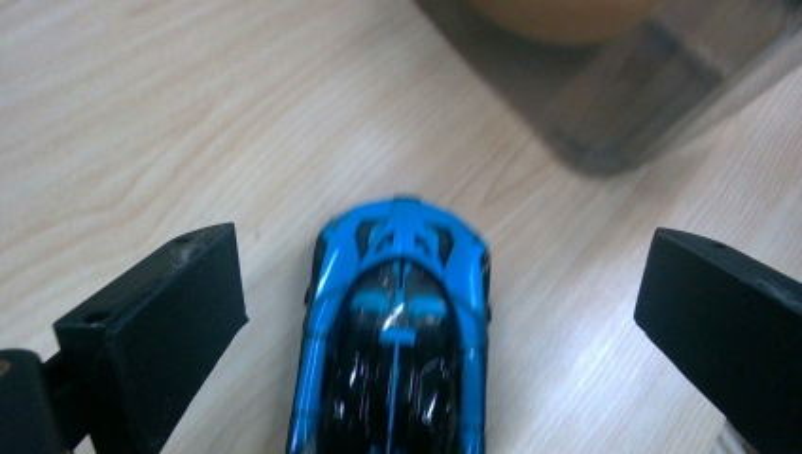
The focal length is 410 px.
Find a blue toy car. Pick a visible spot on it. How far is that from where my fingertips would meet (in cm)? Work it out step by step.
Where the fingertips would meet: pixel (436, 254), depth ≈ 11.4 cm
Blue toy car: pixel (394, 350), depth ≈ 13.2 cm
Forward = object depth − fingertip depth = 13.2 − 11.4 = 1.8 cm
Right of the fingertips ≈ -1.2 cm
Down from the fingertips ≈ 3.2 cm
Distance = √(forward² + right² + down²) = √(1.8² + (-1.2)² + 3.2²) = 3.9 cm
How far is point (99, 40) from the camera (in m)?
0.23
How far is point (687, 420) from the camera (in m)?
0.16
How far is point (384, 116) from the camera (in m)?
0.21
